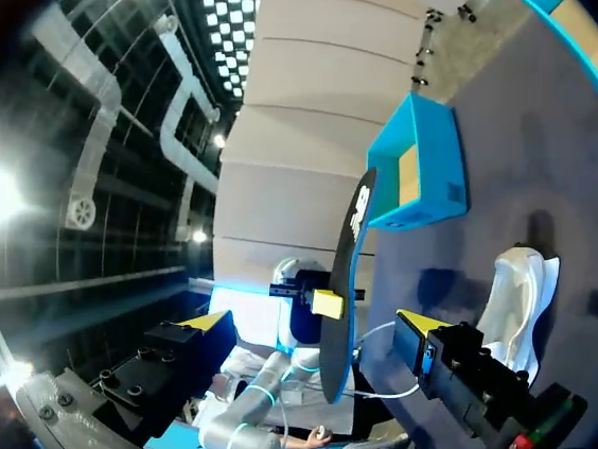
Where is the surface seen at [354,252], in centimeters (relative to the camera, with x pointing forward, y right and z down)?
(18.9, 4.8, 2.4)

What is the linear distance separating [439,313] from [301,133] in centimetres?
194.1

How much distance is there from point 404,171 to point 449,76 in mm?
1604

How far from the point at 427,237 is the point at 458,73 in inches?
69.16

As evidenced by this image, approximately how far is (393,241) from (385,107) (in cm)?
194.3

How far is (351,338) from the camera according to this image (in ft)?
0.576

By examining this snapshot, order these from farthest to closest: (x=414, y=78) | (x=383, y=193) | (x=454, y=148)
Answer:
(x=414, y=78) > (x=383, y=193) > (x=454, y=148)

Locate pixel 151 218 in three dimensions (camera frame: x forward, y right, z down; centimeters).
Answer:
(462.1, -364.0, -18.6)

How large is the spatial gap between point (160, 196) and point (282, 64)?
4530 millimetres

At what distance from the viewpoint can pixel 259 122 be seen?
6.656 feet

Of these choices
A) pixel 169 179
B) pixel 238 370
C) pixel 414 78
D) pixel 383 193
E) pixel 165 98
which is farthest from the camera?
pixel 169 179

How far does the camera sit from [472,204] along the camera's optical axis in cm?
38.6

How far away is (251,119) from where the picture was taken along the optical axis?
2040 millimetres

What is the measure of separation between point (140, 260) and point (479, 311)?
5.928 m

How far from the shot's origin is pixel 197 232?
6368 mm

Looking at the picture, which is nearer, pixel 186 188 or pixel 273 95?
pixel 273 95

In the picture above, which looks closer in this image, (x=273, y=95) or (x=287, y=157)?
(x=287, y=157)

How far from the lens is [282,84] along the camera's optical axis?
199.7cm

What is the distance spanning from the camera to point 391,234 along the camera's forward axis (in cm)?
82.3

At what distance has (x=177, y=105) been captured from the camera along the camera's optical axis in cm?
431.0

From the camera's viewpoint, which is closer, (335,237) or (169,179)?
(335,237)

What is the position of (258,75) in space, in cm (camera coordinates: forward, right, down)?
(195.0, -45.5, -155.8)

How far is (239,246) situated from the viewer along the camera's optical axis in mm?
2003
